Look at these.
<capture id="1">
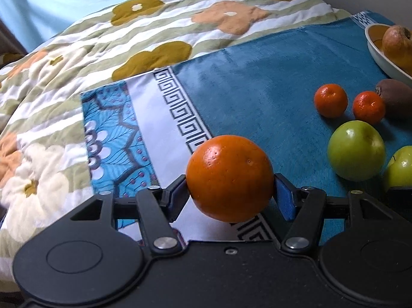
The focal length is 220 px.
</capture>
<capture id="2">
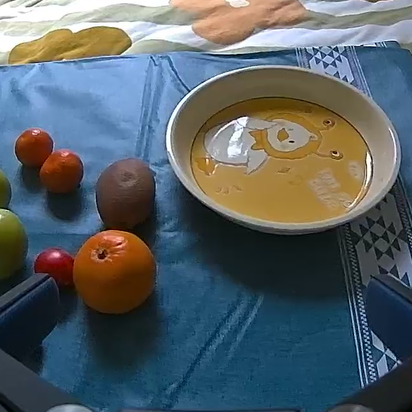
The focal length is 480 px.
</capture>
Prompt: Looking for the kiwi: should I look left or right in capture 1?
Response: right

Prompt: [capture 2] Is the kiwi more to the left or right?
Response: left

